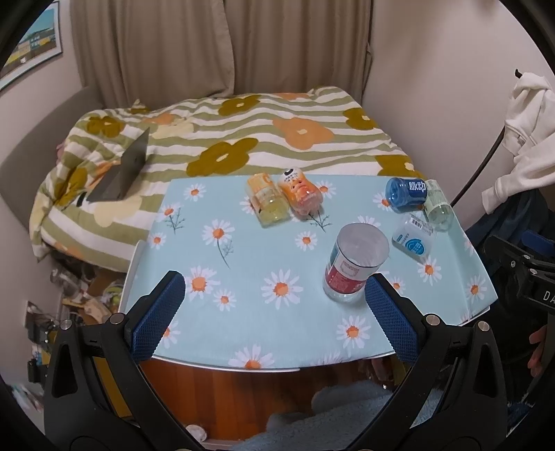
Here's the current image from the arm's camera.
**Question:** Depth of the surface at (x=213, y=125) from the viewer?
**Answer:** 1042mm.

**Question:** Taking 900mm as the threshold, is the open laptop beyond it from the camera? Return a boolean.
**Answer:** False

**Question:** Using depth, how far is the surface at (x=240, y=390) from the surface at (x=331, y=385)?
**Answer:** 416mm.

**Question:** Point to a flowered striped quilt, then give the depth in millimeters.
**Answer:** (x=243, y=132), 924mm

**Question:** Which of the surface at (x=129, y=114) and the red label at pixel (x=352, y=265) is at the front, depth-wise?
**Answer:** The red label at pixel (x=352, y=265).

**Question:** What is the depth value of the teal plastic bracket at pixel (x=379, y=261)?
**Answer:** Not visible.

